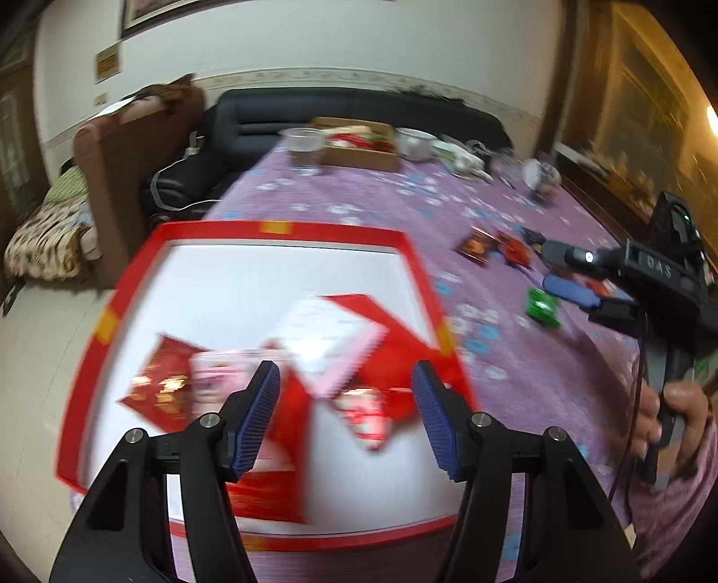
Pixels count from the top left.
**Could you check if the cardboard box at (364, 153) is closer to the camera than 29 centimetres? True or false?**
false

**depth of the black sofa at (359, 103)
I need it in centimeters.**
roughly 127.2 centimetres

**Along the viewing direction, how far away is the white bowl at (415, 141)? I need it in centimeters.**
roughly 51.7 centimetres

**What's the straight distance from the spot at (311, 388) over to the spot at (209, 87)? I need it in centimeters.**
roughly 201.5 centimetres

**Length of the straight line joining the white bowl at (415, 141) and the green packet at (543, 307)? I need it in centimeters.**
roughly 44.1 centimetres

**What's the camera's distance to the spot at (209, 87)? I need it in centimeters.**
roughly 128.1 centimetres

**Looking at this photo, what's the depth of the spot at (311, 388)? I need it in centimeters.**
roughly 15.2 centimetres

